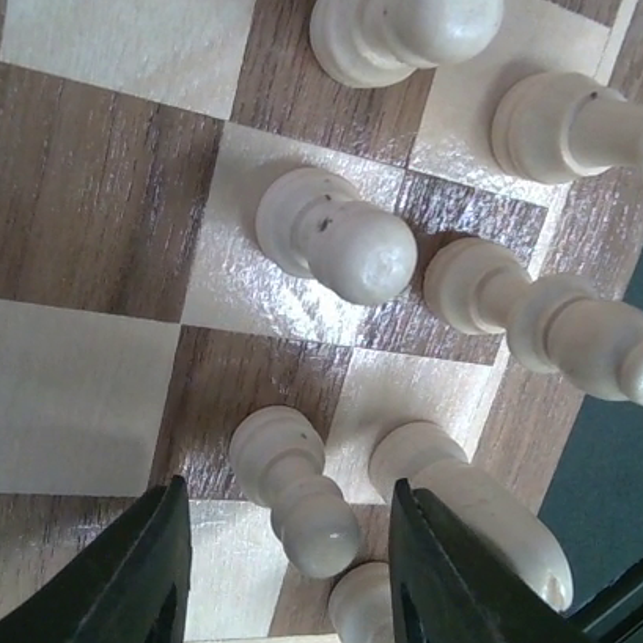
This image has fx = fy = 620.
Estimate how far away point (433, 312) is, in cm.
10.5
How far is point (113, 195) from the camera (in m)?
0.084
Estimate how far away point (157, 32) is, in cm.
8.0
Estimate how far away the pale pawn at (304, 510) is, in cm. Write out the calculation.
True size ≈ 2.8 cm
Opposite edges: (255, 412), (336, 574)
Size in the image = √((336 − 255)² + (574 − 412)²) = 181 px
Distance = focal length × true size / size in the image = 620 × 2.8 / 181 = 9.6 cm
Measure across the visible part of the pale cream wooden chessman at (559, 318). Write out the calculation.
True size ≈ 1.4 cm
Opposite edges: (538, 371), (576, 278)
Size in the image = √((576 − 538)² + (371 − 278)²) = 100 px
